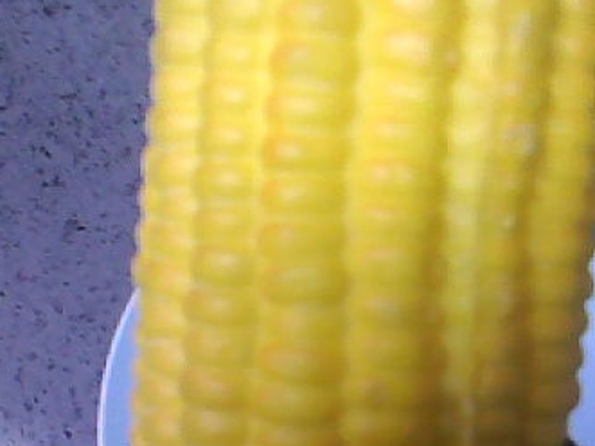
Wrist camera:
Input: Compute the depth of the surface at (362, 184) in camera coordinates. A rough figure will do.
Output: 7cm.
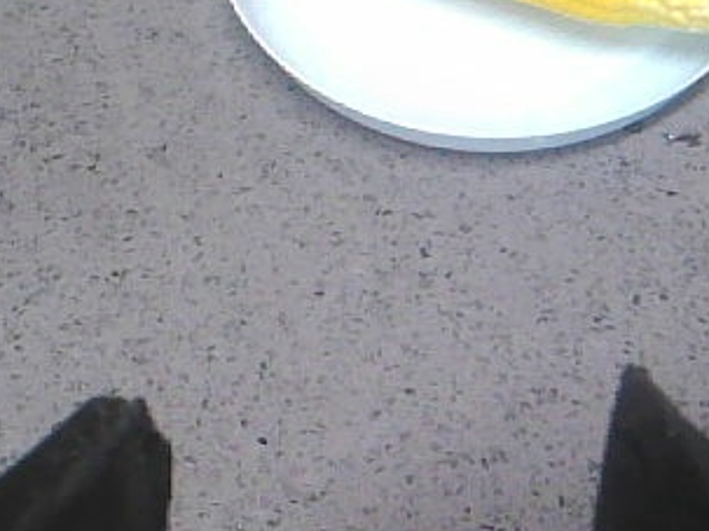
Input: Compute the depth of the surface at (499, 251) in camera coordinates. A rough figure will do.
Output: 33cm.
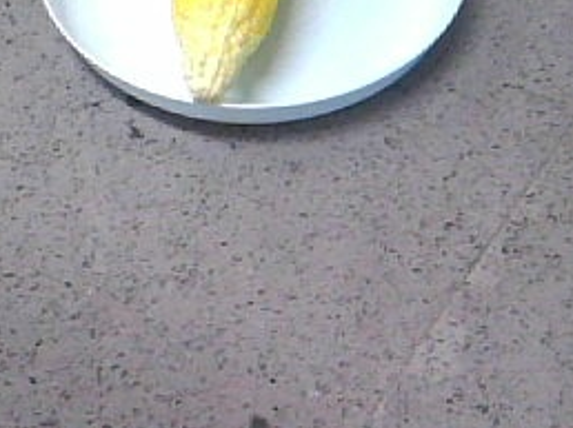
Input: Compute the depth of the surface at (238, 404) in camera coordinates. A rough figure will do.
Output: 36cm.
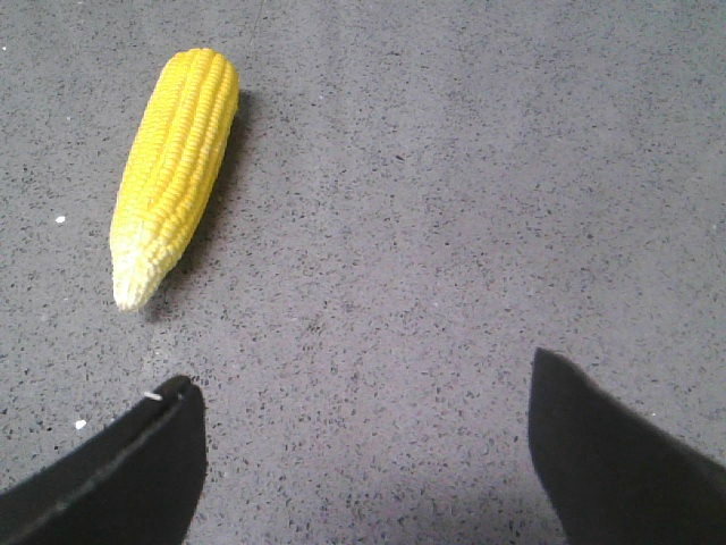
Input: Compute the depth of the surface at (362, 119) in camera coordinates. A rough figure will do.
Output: 39cm.
